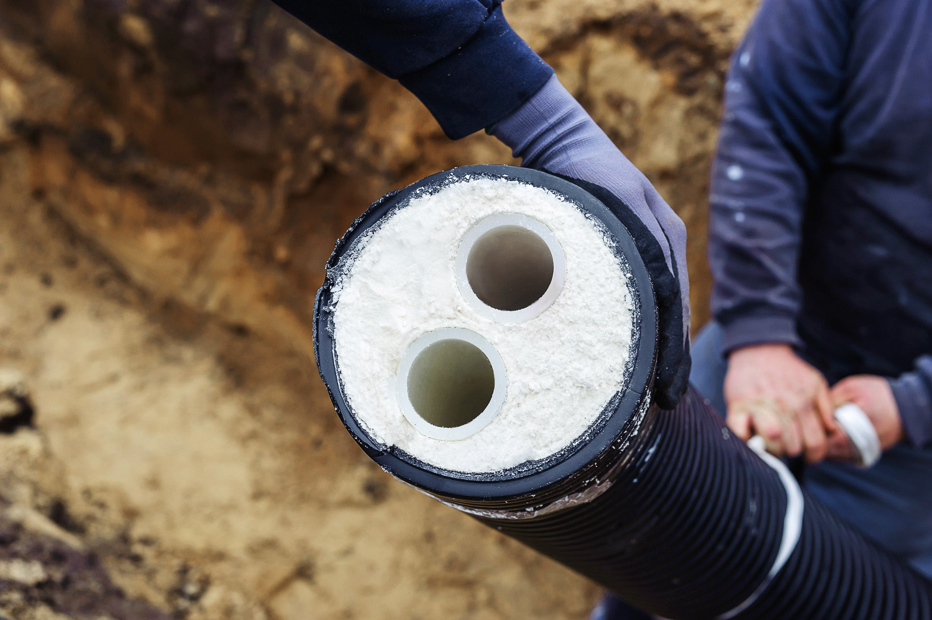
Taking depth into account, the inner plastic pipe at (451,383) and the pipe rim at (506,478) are 3 inches apart.
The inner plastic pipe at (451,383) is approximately 2 inches in width.
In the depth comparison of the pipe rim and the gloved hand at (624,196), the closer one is the pipe rim.
